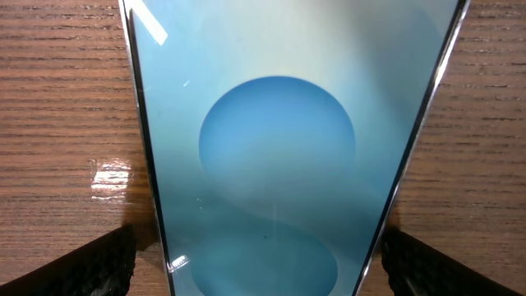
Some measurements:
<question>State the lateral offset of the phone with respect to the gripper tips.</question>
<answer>0.7cm to the right</answer>
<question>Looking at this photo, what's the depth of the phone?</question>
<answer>around 6.8cm</answer>
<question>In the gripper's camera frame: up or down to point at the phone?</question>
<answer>up</answer>
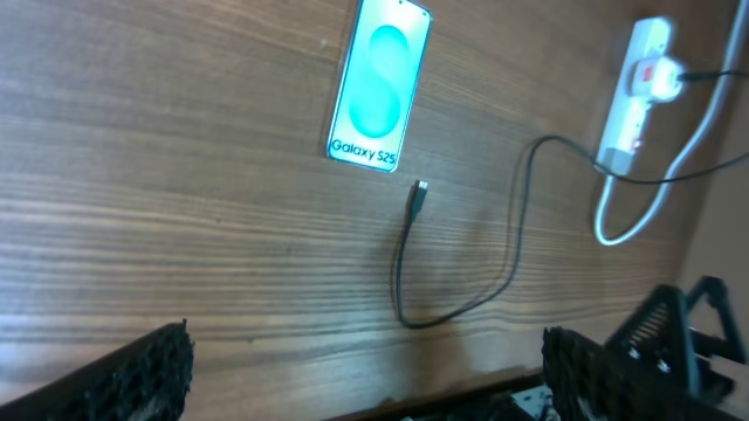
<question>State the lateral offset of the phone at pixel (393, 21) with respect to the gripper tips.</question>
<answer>1.6cm to the right</answer>
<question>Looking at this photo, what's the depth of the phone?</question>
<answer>around 31.7cm</answer>
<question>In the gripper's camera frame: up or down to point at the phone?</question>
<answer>up</answer>
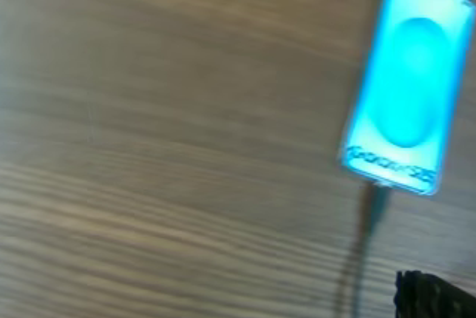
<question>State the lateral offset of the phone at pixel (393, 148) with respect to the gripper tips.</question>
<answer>14.7cm to the right</answer>
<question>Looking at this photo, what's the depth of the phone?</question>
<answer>around 33.2cm</answer>
